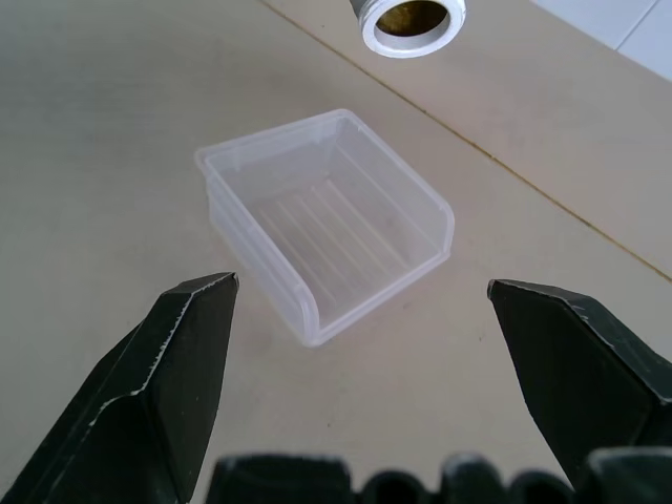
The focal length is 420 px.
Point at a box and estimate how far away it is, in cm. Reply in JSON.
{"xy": [331, 226], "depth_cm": 25.3}
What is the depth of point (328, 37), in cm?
38.7
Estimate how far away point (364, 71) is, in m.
0.37
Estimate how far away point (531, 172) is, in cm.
34.5
